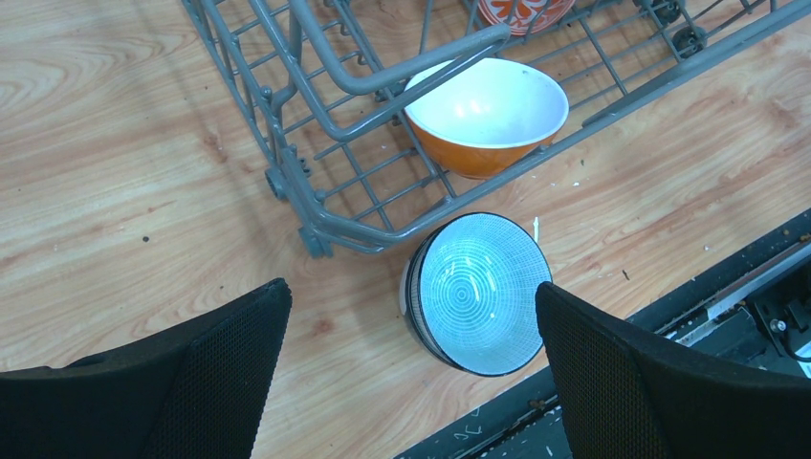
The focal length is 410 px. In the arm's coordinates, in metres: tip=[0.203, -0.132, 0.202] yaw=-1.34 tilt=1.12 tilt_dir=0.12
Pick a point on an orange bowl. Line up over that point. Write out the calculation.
Orange bowl: at (493, 114)
Spot straight below the gripper: (356, 310)
Offset right in the image ≈ 0.089 m
Offset up in the image ≈ 0.147 m
Image right, in the arm's axes = (cos(yaw), sin(yaw)) = (cos(-1.34), sin(-1.34)) = (0.229, -0.973)
Image up, in the arm's axes = (-sin(yaw), cos(yaw)) = (0.973, 0.229)
Move = offset right × image right + offset up × image up = 0.089 × (0.229, -0.973) + 0.147 × (0.973, 0.229) = (0.163, -0.053) m
Goal = tip + move = (0.203, -0.132) + (0.163, -0.053) = (0.366, -0.185) m
Distance to move = √(0.163² + (-0.053)²) = 0.171 m
Lined up to begin with (within 0.02 m)? 0.171 ≥ 0.02, so no
